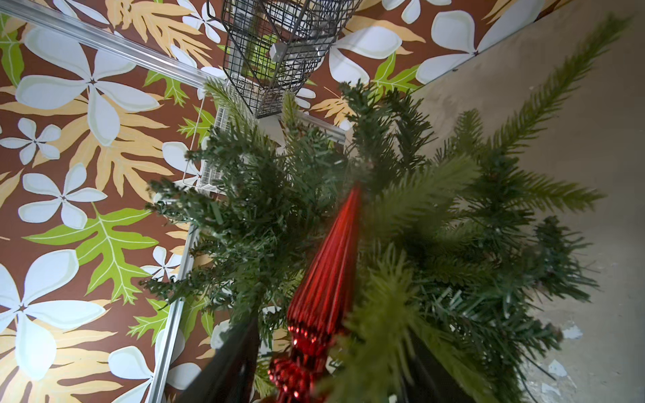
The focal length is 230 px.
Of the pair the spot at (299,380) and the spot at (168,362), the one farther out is the spot at (168,362).
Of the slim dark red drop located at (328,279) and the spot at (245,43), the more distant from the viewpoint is the spot at (245,43).
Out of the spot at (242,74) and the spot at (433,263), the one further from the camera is the spot at (242,74).
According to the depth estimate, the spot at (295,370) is 89 mm from the camera.
